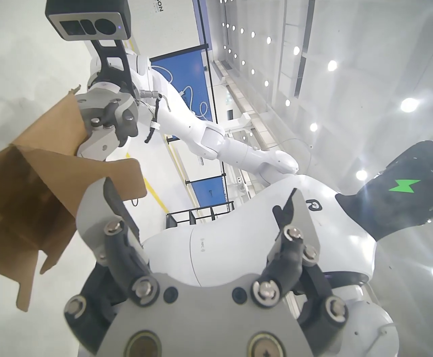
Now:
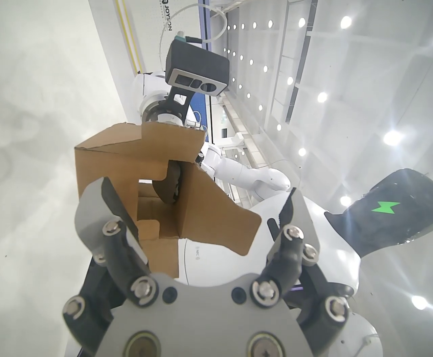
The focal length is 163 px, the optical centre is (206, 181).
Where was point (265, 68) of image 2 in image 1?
[268, 39]
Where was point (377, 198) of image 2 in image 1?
[394, 176]
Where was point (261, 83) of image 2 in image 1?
[265, 57]
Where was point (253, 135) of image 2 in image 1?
[260, 113]
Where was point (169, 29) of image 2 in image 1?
[161, 9]
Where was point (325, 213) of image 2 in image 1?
[336, 195]
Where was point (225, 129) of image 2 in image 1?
[231, 111]
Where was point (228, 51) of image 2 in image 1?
[227, 26]
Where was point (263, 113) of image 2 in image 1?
[269, 89]
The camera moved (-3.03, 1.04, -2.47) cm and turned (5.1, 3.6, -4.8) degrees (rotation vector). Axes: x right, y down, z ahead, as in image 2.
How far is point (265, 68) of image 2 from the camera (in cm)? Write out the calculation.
Same point in image 1: (268, 39)
Lens distortion: too large to triangulate
Depth by eye ≈ 526.3 cm
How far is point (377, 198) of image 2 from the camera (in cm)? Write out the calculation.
Same point in image 1: (394, 176)
Lens distortion: too large to triangulate
Depth by eye ≈ 39.2 cm
